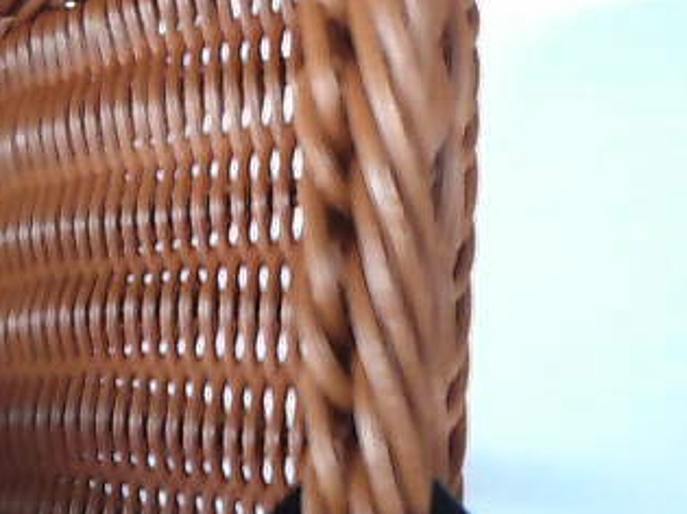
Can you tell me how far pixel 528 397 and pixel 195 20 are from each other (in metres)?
0.17

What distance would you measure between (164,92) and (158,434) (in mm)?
77

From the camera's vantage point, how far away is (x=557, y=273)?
335mm

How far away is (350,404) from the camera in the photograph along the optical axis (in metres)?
0.11

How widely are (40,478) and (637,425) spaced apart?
0.17 meters

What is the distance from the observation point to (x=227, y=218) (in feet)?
0.69

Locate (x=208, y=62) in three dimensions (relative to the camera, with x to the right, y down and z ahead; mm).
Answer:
(-29, -42, 218)

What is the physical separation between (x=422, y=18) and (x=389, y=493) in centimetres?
5.2

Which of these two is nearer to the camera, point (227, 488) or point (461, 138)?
point (461, 138)

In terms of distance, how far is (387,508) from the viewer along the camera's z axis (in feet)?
0.34

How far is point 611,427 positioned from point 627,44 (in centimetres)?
14.2

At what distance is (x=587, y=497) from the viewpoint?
29.9 centimetres

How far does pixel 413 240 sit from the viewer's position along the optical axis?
0.11 metres

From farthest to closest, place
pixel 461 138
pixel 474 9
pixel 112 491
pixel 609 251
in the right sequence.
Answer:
pixel 609 251 > pixel 112 491 > pixel 474 9 > pixel 461 138

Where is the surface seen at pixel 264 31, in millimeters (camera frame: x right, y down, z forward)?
(-16, -47, 210)

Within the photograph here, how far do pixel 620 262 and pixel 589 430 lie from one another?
2.26 inches

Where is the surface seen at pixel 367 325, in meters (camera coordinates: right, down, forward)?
(0.003, 0.007, 0.106)

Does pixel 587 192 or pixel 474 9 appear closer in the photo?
pixel 474 9

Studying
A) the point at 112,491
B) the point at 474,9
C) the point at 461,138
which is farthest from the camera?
the point at 112,491

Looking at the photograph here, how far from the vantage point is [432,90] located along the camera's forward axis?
11.1 cm

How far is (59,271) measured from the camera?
0.24 m

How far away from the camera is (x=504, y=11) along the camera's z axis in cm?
39.4

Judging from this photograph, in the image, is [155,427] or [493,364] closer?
[155,427]
